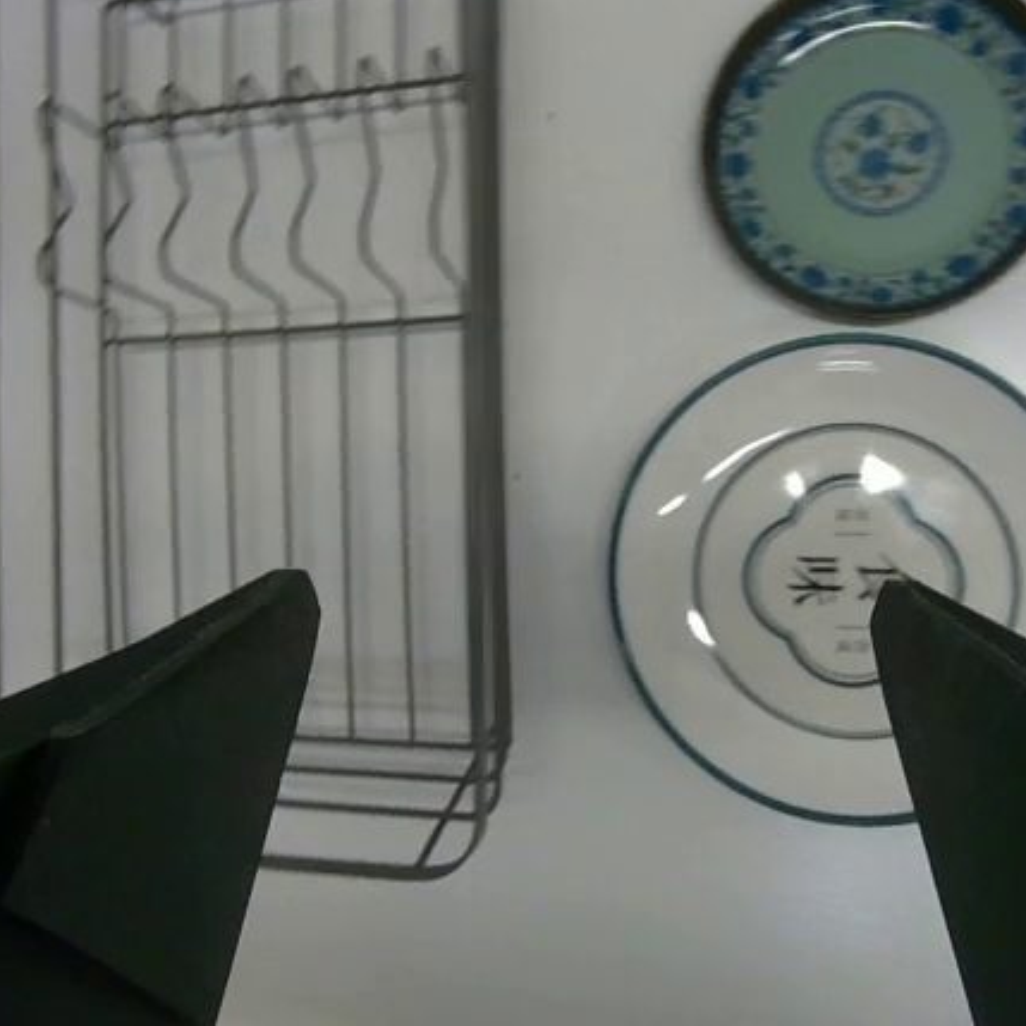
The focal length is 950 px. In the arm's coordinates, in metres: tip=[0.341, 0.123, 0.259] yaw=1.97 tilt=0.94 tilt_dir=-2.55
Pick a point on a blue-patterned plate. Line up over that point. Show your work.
Blue-patterned plate: at (890, 118)
Where the gripper would land: (749, 547)
Offset right in the image: about 0.064 m
Offset up in the image: about 0.182 m
Image right, in the arm's axes = (cos(yaw), sin(yaw)) = (cos(1.97), sin(1.97)) = (-0.389, 0.921)
Image up, in the arm's axes = (-sin(yaw), cos(yaw)) = (-0.921, -0.389)
Move = offset right * image right + offset up * image up = 0.064 * (-0.389, 0.921) + 0.182 * (-0.921, -0.389) = (-0.193, -0.012) m
Target = tip + move = (0.341, 0.123) + (-0.193, -0.012) = (0.148, 0.111) m
Distance to move = sqrt((-0.193)^2 + (-0.012)^2) = 0.193 m
Lined up to begin with (within 0.02 m)? 0.193 >= 0.02, so no
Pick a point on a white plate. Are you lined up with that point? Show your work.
White plate: at (833, 465)
Where the gripper would land: (749, 547)
Offset right in the image: about 0.037 m
Offset up in the image: about 0.036 m
Image right, in the arm's axes = (cos(yaw), sin(yaw)) = (cos(1.97), sin(1.97)) = (-0.389, 0.921)
Image up, in the arm's axes = (-sin(yaw), cos(yaw)) = (-0.921, -0.389)
Move = offset right * image right + offset up * image up = 0.037 * (-0.389, 0.921) + 0.036 * (-0.921, -0.389) = (-0.048, 0.020) m
Target = tip + move = (0.341, 0.123) + (-0.048, 0.020) = (0.293, 0.143) m
Distance to move = sqrt((-0.048)^2 + 0.020^2) = 0.052 m
Lined up (within 0.02 m)? 0.052 >= 0.02, so no
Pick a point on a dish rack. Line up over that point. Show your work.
Dish rack: at (237, 249)
Where the gripper would land: (749, 547)
Offset right in the image: about -0.248 m
Offset up in the image: about 0.147 m
Image right, in the arm's axes = (cos(yaw), sin(yaw)) = (cos(1.97), sin(1.97)) = (-0.389, 0.921)
Image up, in the arm's axes = (-sin(yaw), cos(yaw)) = (-0.921, -0.389)
Move = offset right * image right + offset up * image up = -0.248 * (-0.389, 0.921) + 0.147 * (-0.921, -0.389) = (-0.039, -0.286) m
Target = tip + move = (0.341, 0.123) + (-0.039, -0.286) = (0.302, -0.163) m
Distance to move = sqrt((-0.039)^2 + (-0.286)^2) = 0.289 m
Lined up to begin with (within 0.02 m)? 0.289 >= 0.02, so no
